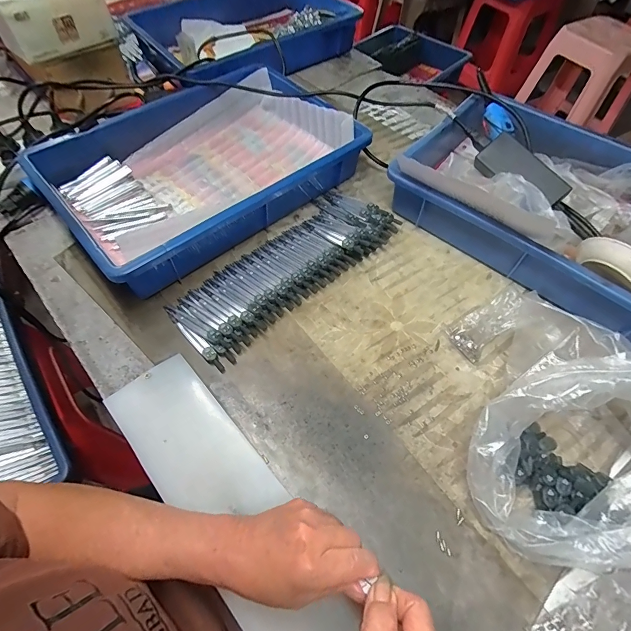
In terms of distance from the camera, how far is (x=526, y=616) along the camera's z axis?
0.321 metres

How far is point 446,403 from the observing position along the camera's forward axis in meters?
0.424

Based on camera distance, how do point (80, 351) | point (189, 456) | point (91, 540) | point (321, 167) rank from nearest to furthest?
point (91, 540), point (189, 456), point (80, 351), point (321, 167)

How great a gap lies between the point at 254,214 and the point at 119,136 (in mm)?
254

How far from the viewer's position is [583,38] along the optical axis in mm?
1217

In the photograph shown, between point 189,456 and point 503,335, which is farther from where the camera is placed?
point 503,335

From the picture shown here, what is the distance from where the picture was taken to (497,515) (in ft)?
1.119

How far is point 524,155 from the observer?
52.0cm

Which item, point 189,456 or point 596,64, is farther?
point 596,64

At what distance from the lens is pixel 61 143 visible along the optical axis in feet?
1.619

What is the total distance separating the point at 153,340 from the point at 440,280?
384mm

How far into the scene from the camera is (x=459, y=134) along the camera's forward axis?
0.613 meters

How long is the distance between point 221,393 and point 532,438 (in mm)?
340

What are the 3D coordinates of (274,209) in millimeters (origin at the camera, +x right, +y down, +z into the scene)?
(-58, -150, 521)

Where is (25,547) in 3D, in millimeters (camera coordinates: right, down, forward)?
(-206, 164, 261)

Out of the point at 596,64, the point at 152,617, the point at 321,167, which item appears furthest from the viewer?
the point at 596,64

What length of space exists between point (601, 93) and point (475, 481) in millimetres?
1518

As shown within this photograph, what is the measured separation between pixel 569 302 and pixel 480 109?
351 mm

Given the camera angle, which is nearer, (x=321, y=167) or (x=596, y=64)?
(x=321, y=167)

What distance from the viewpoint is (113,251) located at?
505 mm

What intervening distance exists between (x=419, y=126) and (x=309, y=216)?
0.301m

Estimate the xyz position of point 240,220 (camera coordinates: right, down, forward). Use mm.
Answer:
(-99, -125, 484)

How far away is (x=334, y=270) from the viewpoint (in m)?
0.509
